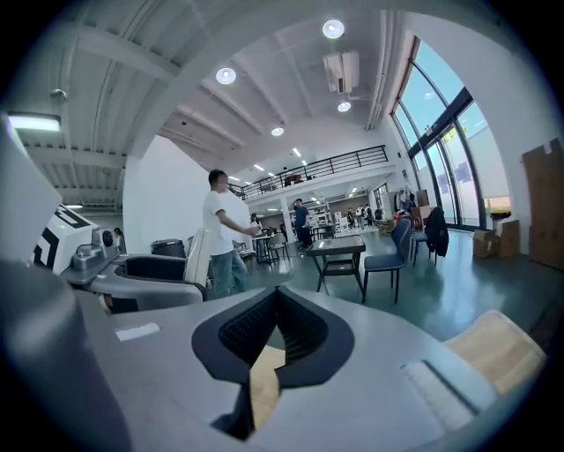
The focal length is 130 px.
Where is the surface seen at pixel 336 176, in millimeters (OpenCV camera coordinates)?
(2276, -1941, 5085)

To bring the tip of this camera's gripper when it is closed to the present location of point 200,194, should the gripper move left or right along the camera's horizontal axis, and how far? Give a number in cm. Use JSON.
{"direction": "left", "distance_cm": 209.1}

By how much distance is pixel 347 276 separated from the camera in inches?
71.98

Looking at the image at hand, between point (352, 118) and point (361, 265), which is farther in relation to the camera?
point (352, 118)

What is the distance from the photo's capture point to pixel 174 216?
2343mm

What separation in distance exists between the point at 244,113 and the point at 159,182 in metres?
4.467

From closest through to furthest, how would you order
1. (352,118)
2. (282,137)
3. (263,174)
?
1. (352,118)
2. (282,137)
3. (263,174)

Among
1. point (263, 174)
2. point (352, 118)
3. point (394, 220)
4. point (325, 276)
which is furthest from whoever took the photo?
point (263, 174)

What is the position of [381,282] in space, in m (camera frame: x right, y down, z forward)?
(1.289, 0.752, 1.398)

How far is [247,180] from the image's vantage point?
7646 millimetres

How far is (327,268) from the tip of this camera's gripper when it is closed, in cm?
161.6

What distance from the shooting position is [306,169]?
5.964m

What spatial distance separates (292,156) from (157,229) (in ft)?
20.833

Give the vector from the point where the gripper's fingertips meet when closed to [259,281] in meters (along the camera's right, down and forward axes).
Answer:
(-0.389, 1.028, 2.269)

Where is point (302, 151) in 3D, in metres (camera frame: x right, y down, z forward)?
(1.096, -3.584, 6.140)

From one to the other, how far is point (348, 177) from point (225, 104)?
5677 mm

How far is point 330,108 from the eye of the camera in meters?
4.425

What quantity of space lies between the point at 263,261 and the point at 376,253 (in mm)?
2832

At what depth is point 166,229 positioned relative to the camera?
6.877ft

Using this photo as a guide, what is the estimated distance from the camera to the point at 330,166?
538.2cm

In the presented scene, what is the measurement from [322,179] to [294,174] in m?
1.536

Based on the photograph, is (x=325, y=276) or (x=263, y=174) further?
(x=263, y=174)

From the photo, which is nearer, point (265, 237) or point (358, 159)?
point (265, 237)

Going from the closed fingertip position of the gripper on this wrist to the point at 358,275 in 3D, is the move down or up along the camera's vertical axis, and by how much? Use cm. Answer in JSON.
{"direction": "down", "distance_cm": 50.6}

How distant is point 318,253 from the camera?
1348mm

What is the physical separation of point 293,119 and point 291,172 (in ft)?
8.515

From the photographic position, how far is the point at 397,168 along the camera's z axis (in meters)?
3.834
